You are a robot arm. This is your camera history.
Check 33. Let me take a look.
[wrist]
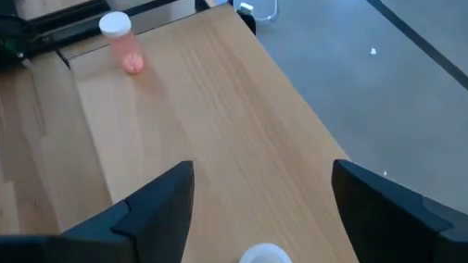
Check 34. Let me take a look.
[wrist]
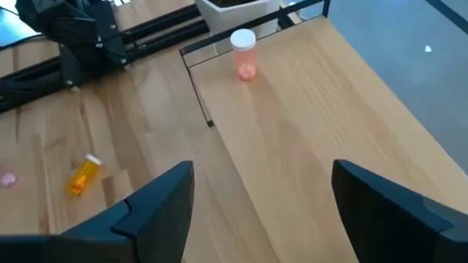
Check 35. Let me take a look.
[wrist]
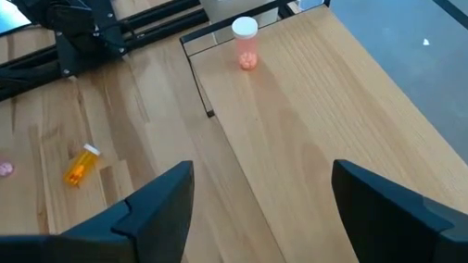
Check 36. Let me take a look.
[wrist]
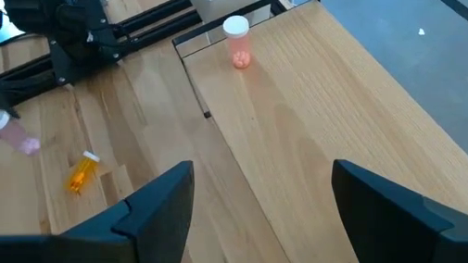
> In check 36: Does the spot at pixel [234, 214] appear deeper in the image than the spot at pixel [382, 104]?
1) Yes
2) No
1
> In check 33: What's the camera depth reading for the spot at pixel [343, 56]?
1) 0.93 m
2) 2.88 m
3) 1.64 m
3
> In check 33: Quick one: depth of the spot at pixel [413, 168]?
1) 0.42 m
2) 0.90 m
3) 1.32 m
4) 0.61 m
3
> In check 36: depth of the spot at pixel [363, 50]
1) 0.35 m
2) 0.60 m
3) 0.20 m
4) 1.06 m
1
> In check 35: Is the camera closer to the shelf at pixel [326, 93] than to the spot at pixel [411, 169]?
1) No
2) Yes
1
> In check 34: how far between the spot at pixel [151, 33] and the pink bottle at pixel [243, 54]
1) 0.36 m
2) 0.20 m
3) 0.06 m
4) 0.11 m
1
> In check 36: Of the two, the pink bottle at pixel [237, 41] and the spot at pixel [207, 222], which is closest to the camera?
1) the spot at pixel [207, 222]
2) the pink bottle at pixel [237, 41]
2
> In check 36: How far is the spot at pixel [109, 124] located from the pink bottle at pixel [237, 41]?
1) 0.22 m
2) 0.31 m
2
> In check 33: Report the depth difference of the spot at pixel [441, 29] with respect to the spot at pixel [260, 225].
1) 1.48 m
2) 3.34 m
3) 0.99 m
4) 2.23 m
1
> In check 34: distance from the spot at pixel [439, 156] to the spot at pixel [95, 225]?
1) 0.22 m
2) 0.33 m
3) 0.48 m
2
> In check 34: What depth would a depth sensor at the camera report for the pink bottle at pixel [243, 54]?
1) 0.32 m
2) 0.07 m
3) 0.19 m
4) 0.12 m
1
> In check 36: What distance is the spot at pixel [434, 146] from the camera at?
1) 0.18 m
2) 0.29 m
2
